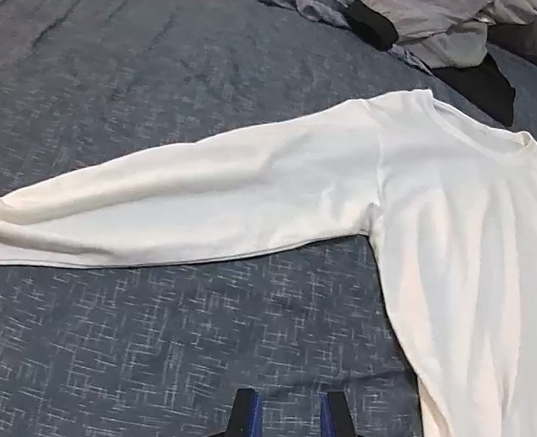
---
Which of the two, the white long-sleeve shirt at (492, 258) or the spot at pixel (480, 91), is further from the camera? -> the spot at pixel (480, 91)
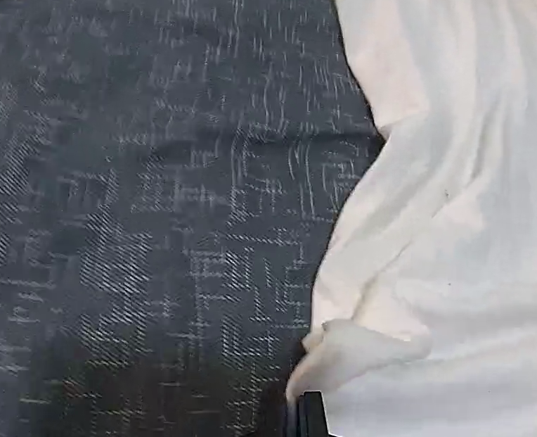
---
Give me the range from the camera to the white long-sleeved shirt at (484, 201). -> 21.7 cm
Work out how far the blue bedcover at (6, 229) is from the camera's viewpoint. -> 13.8 cm
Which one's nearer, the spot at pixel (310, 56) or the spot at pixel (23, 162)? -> the spot at pixel (23, 162)
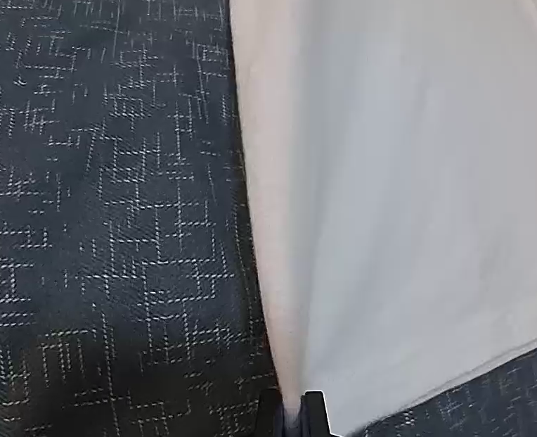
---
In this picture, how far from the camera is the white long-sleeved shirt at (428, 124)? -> 20.6 cm
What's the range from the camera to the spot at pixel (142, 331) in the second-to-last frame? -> 14.3 cm
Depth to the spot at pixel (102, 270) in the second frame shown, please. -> 14.6 cm
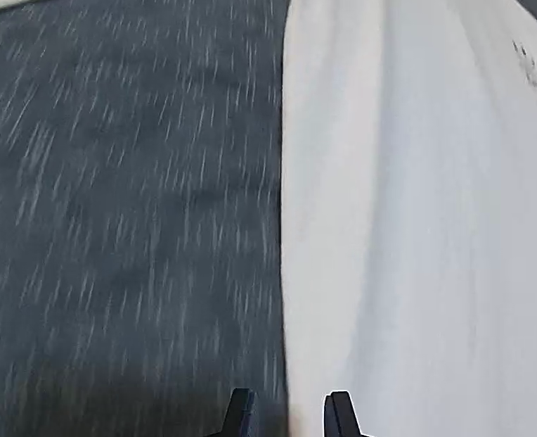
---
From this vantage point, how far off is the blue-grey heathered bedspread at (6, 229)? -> 13.2 cm
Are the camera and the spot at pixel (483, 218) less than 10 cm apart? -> no
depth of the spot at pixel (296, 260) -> 16.6 cm
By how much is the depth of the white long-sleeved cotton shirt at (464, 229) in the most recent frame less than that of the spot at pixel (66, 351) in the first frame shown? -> 5.4 cm
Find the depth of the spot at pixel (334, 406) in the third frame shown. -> 13.8 cm
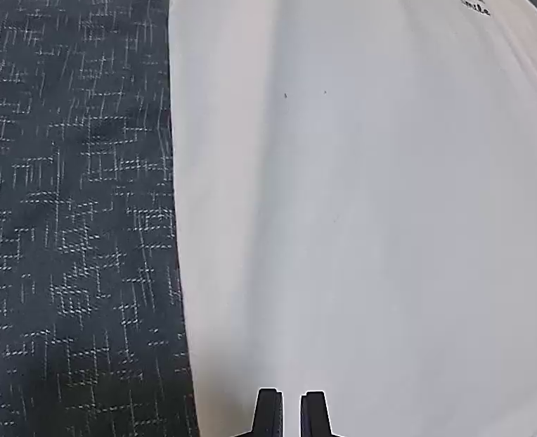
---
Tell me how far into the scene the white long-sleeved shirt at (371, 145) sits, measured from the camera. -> 24.4 cm
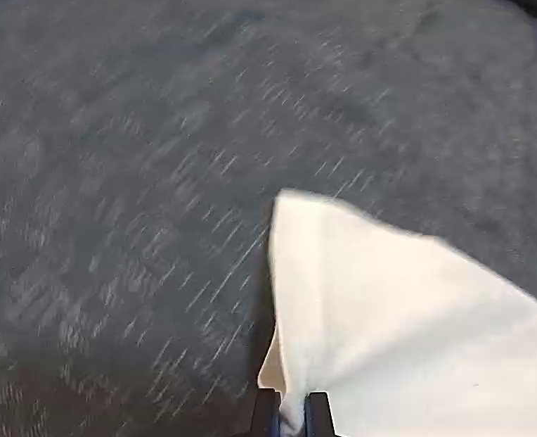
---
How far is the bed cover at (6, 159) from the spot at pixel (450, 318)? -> 18.2 cm
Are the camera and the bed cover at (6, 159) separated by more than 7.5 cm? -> yes
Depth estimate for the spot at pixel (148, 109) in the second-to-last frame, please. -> 19.8 cm
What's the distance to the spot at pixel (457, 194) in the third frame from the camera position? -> 19.8 cm
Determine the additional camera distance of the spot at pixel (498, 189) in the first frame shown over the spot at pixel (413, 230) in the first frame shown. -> 8.8 cm
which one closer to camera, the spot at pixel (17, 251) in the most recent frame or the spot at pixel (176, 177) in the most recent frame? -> the spot at pixel (17, 251) in the most recent frame
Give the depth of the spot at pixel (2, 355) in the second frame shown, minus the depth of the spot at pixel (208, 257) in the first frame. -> -22.0 cm
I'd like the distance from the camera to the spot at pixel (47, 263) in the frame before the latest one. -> 15.4 cm
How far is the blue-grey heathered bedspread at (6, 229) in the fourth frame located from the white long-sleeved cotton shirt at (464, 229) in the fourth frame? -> 21.0 cm
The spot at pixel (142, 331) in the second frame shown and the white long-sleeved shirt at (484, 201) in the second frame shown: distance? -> 18.6 cm
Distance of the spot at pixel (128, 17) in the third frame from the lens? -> 16.4 cm
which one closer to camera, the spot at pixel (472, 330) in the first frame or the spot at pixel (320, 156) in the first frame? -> the spot at pixel (472, 330) in the first frame
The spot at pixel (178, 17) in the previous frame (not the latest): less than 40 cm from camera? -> yes
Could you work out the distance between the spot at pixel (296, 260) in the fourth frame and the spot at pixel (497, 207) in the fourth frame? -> 14.8 cm
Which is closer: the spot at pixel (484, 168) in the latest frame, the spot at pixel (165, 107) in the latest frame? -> the spot at pixel (165, 107) in the latest frame
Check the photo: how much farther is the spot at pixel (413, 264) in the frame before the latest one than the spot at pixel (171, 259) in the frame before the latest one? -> 4.7 cm
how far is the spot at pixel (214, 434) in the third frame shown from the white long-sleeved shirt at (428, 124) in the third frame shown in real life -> 17.2 cm
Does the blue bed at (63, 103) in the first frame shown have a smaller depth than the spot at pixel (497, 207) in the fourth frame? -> no
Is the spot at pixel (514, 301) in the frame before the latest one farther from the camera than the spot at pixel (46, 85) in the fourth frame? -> yes
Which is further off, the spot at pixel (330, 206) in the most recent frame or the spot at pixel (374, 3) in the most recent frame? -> the spot at pixel (374, 3) in the most recent frame
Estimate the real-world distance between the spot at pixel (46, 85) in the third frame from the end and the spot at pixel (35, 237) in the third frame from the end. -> 6.7 cm
